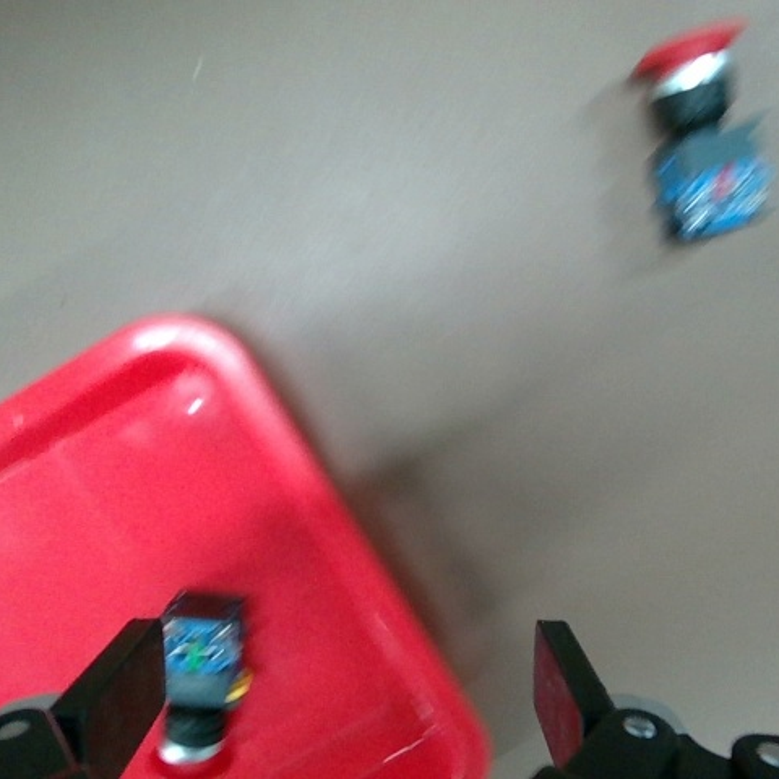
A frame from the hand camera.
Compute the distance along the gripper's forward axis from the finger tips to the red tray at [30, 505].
12.9 cm
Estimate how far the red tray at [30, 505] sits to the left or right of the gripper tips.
Left 15.9 cm
